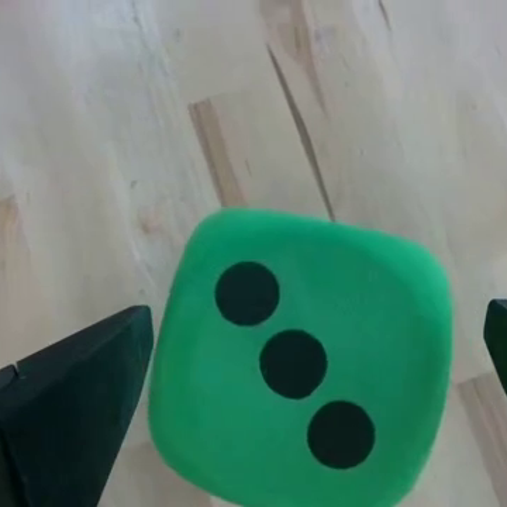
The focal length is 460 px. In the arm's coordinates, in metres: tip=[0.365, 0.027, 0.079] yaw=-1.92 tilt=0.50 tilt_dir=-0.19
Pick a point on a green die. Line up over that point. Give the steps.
Green die: at (303, 361)
Going straight down, the gripper lands at: (330, 327)
Gap right in the image ≈ -0.008 m
Gap up in the image ≈ -0.008 m
Image right, in the arm's axes = (cos(yaw), sin(yaw)) = (cos(-1.92), sin(-1.92)) = (-0.342, -0.940)
Image up, in the arm's axes = (-sin(yaw), cos(yaw)) = (0.940, -0.342)
Move = gap right × image right + gap up × image up = -0.008 × (-0.342, -0.940) + (-0.008) × (0.940, -0.342) = (-0.005, 0.010) m
Target = tip + move = (0.365, 0.027) + (-0.005, 0.010) = (0.360, 0.037) m
Length of the move = √((-0.005)² + 0.010²) = 0.011 m
Lined up before the move (within 0.02 m)? 0.011 < 0.02, so yes
